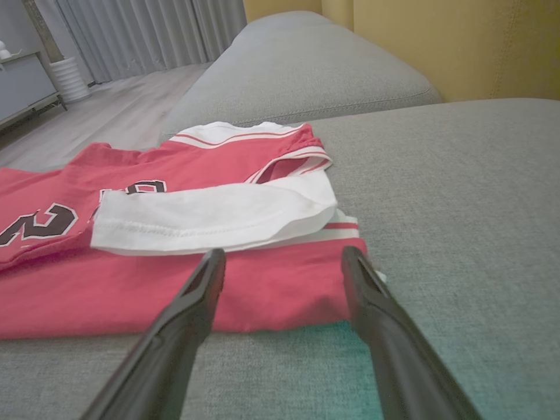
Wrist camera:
Guess how far the yellow wall at 518,41 is from the lens. The camera is 409 mm from the yellow wall at 518,41.
Depth to point 225,337, please. The camera is 134 mm from point 225,337.
Point 268,199 or point 140,362, which one's closer? Should be point 140,362.
how far is point 396,270 from the yellow wall at 518,41 in real life About 465 mm.
Is point 357,189 more distant from the camera than 400 mm? Nope.
Can you estimate how far point 417,121 is from point 268,199? Close to 225 mm.
